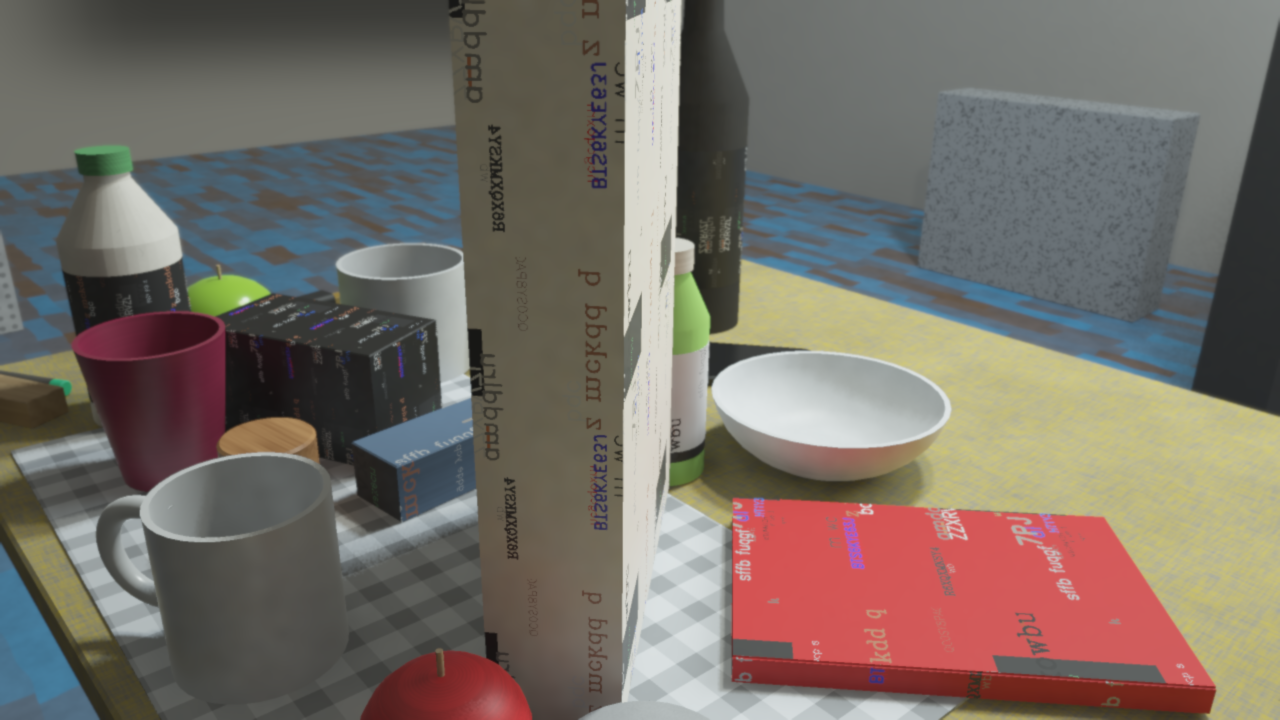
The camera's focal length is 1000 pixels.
Operator: Work out how far the cup located at (157,393) is from the bowl located at (830,413). Measure in meters. Just the number.
Robot: 0.406
Operator: Work out how far point (36,204) is from the mug located at (242,586). Measure in meters. Just the number.
Robot: 4.117
Operator: Work out how far the box located at (329,368) is from point (551,516). Measure in meters. Just the number.
Robot: 0.267
Operator: Work out how far point (570,318) is from point (815,445). Measure in meters. Just the number.
Robot: 0.249
